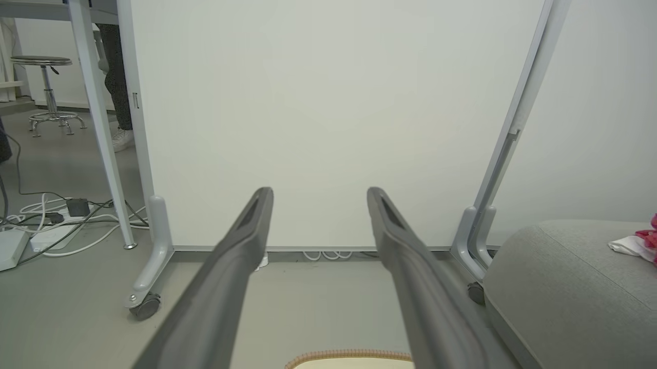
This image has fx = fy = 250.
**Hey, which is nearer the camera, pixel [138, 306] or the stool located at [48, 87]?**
Pixel [138, 306], I think.

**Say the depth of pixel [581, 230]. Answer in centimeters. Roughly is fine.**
Pixel [581, 230] sits about 51 centimeters away.

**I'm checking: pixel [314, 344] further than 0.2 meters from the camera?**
Yes

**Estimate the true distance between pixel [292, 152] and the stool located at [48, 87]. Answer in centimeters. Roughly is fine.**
300 centimeters

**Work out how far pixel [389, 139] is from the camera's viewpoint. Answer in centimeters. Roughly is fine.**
It's roughly 69 centimeters from the lens.

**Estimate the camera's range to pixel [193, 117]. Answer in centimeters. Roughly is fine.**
It's 61 centimeters away.

